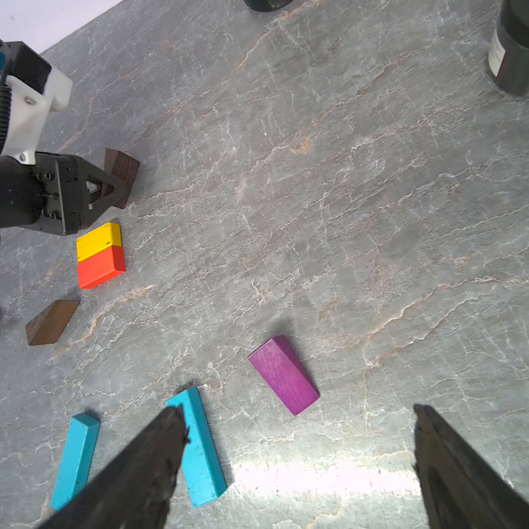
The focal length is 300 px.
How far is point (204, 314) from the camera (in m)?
0.308
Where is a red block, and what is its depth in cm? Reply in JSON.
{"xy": [99, 267], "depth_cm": 35.1}
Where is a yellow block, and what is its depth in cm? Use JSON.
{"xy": [105, 237], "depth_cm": 35.7}
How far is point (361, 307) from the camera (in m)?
0.255
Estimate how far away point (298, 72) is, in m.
0.314
